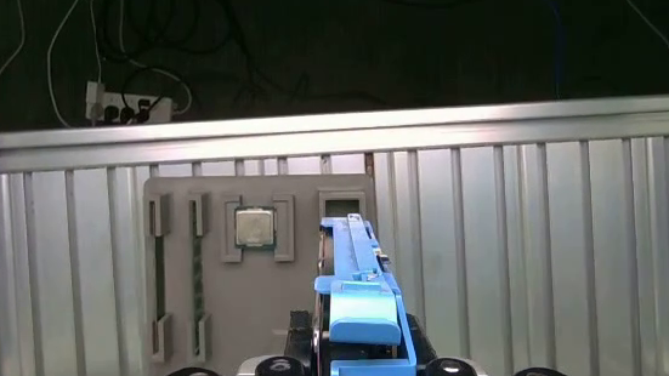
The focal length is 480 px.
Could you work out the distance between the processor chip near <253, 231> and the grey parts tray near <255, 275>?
4.4cm
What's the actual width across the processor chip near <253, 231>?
3.4cm
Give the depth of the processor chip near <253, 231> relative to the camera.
42.5cm
